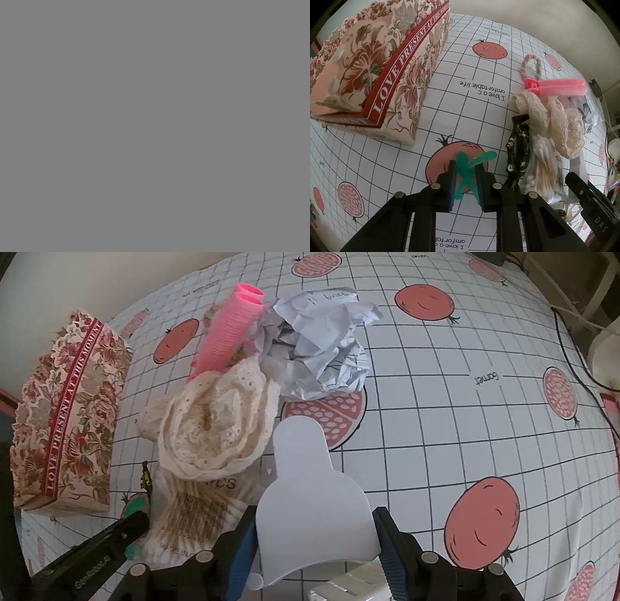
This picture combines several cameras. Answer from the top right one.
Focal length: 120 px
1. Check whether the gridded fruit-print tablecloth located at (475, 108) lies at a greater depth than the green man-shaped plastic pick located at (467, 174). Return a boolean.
True
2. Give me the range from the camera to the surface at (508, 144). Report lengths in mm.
112 millimetres from the camera.
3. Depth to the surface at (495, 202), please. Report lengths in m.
Its depth is about 0.062 metres.
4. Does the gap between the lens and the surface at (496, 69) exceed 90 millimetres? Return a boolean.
True
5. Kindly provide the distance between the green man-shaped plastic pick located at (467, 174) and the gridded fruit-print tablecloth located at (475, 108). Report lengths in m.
Close to 0.081 metres.
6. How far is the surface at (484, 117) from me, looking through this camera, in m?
0.147 metres, roughly.
